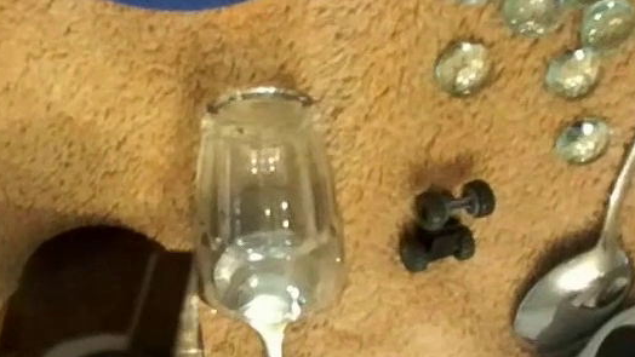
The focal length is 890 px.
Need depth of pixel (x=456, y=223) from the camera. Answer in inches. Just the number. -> 12.4
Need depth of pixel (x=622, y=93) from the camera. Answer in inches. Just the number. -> 11.9
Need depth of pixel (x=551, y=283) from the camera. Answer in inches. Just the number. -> 13.4
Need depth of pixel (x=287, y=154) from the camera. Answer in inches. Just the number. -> 10.7
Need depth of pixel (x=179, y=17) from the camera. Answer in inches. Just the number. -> 10.3
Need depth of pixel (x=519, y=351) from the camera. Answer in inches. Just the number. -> 14.5
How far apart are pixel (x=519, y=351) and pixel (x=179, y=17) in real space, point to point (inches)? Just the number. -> 8.0
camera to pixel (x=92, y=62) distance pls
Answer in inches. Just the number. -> 10.5
